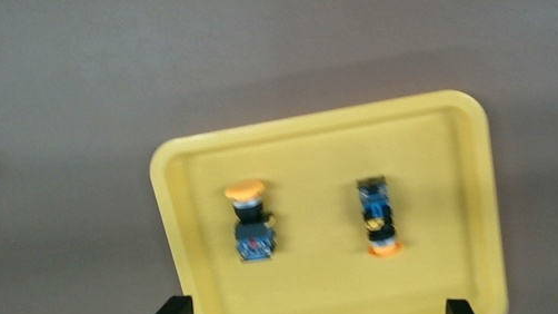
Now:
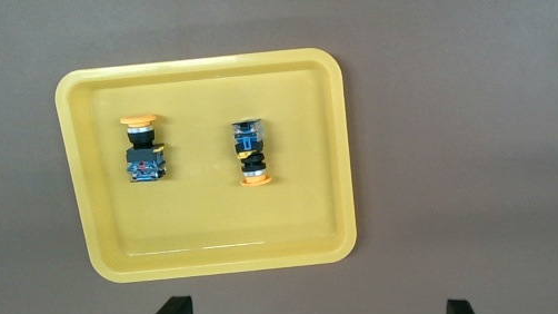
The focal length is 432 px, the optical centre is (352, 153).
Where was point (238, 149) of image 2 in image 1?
[366, 216]
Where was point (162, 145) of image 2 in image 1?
[271, 214]
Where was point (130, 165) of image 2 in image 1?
[239, 243]
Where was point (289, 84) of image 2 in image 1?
[416, 131]
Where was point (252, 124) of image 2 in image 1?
[381, 186]
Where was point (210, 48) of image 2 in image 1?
[321, 97]
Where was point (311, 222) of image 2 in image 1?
[448, 288]
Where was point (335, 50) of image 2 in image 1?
[471, 87]
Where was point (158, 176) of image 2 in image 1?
[271, 252]
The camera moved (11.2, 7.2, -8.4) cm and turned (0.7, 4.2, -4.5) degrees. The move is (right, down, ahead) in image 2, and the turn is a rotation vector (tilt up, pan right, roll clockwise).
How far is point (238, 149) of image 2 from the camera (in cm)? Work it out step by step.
Match in image 1: (366, 216)
Lens distortion: small
Without the rotation = (366, 216) rotated by (-0.7, -4.2, 4.5) degrees = (329, 221)
Disparity in x = 329 - 238 = 91 px
Pixels from centre = 329 - 352 = -23 px
Depth = (focal length * move right - pixels from centre * move ahead) / disparity = (432 * 11.2 - (-23) * (-8.4)) / 91 = (4838.4 - 193.2) / 91 = 4645.2 / 91 = 51.0 cm
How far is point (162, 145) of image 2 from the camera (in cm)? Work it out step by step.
Match in image 1: (271, 214)
Lens distortion: small
Without the rotation = (271, 214) rotated by (-0.7, -4.2, 4.5) degrees = (233, 213)
Disparity in x = 233 - 162 = 71 px
Pixels from centre = 233 - 352 = -119 px
Depth = (focal length * move right - pixels from centre * move ahead) / disparity = (432 * 11.2 - (-119) * (-8.4)) / 71 = (4838.4 - 999.6) / 71 = 3838.8 / 71 = 54.1 cm
